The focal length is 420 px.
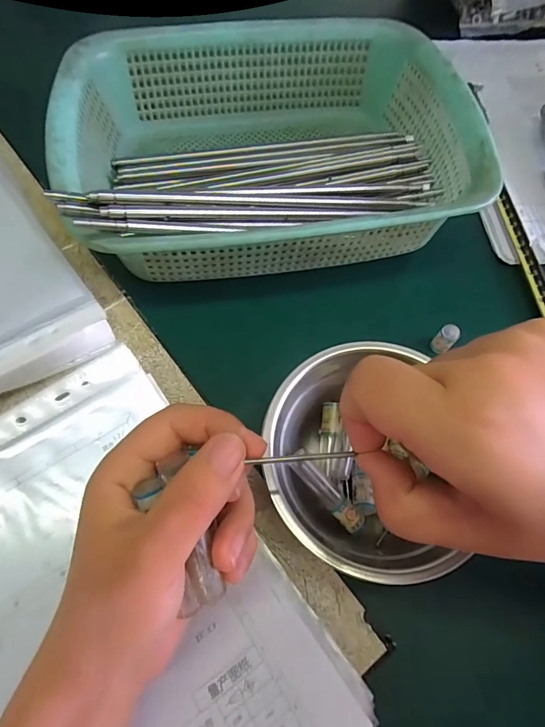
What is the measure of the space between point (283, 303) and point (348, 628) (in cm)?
22.4

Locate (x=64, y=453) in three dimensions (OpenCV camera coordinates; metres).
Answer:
(-0.117, 0.051, 0.238)

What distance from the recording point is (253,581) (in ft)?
0.71

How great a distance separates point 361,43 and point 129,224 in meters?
0.28

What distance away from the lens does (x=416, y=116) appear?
36.2 cm

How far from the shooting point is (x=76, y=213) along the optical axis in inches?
9.86

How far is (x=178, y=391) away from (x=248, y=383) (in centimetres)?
5.0

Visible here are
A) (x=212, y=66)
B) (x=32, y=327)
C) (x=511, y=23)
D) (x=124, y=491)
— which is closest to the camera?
(x=124, y=491)

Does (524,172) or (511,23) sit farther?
(511,23)

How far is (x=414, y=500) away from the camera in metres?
0.15

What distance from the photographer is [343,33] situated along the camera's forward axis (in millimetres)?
355

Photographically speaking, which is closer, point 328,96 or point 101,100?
point 101,100

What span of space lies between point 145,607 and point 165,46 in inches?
15.53

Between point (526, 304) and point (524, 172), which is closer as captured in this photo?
point (526, 304)

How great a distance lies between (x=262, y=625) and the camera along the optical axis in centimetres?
21.0

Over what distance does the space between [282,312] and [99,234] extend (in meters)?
0.14

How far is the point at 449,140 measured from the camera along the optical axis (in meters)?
0.33

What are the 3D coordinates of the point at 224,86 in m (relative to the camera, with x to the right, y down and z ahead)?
(-0.043, -0.248, 0.377)

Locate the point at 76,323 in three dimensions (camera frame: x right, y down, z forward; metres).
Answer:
(-0.132, -0.027, 0.284)

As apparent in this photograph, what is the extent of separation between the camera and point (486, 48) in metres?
0.45

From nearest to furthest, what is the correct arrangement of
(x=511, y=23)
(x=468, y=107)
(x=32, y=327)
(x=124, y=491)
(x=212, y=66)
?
(x=124, y=491)
(x=32, y=327)
(x=468, y=107)
(x=212, y=66)
(x=511, y=23)

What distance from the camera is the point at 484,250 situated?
13.95 inches

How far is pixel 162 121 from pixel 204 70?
55mm
